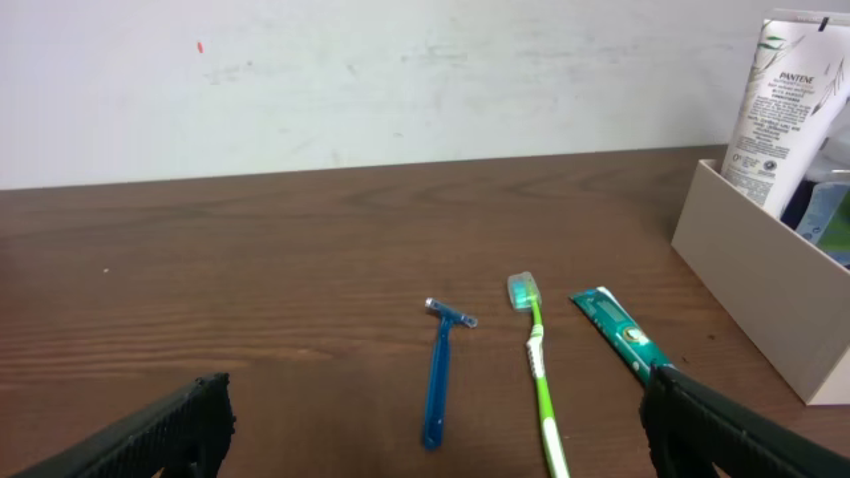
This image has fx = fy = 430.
Q1. Splitting the photo down the middle, which half would be wrong to throw away if the teal toothpaste tube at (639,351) is needed, right or left?
[A] right
[B] left
A1. A

Q2. To centre the teal toothpaste tube by extending the frame, which side should I extend, right or left?
[A] left
[B] right
A2. B

